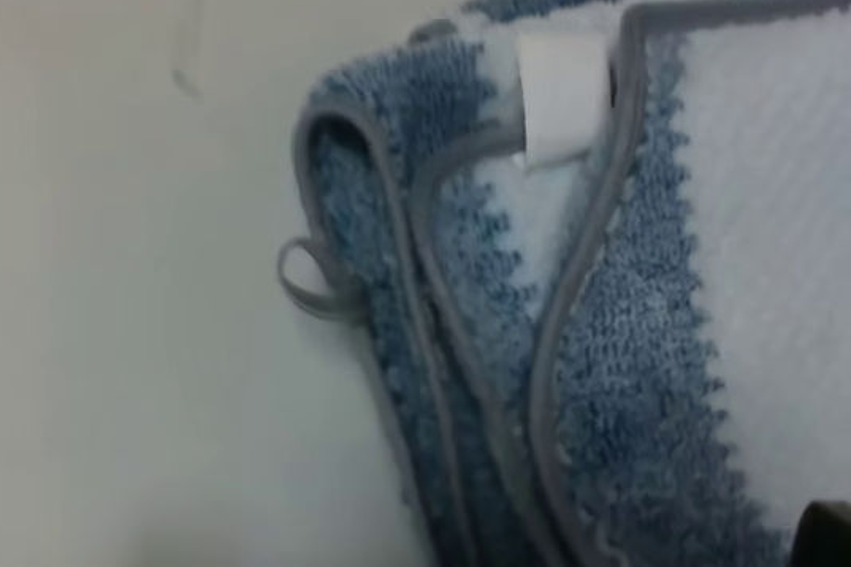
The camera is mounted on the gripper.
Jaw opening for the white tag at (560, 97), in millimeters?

20 mm

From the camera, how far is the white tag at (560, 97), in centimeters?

23.2 cm

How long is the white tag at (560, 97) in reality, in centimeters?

3.2 cm

